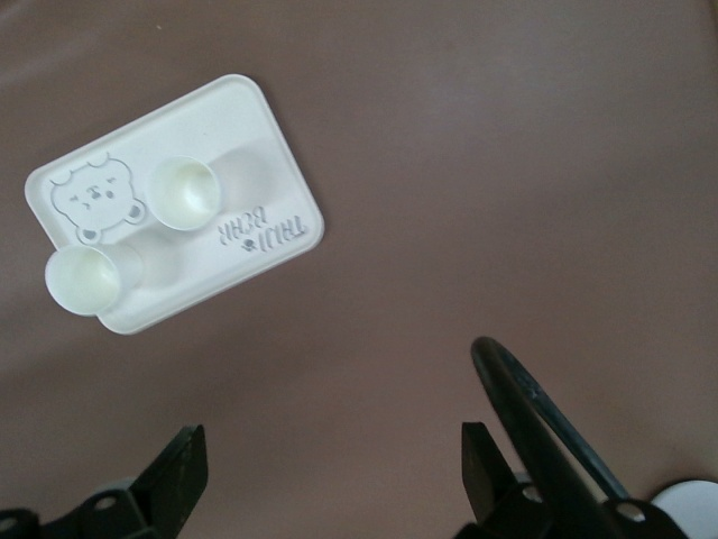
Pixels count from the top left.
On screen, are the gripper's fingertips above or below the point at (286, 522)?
above

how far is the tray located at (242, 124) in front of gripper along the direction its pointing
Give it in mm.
367 millimeters

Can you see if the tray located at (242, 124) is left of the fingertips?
yes

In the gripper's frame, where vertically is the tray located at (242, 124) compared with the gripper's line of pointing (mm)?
up by 191 millimeters

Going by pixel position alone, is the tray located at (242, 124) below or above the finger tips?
above

